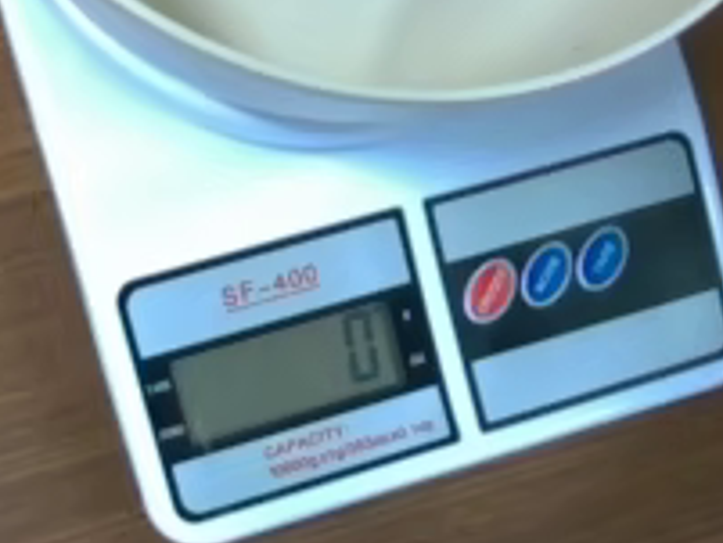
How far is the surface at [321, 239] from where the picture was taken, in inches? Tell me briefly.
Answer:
Roughly 10.4 in.
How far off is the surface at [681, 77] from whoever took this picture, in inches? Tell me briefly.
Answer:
Looks like 11.5 in.
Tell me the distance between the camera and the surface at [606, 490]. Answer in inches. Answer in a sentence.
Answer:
It's roughly 11.7 in from the lens.
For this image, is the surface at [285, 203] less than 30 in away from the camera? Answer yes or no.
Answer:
Yes
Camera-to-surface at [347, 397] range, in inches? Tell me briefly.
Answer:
10.4 in, roughly.
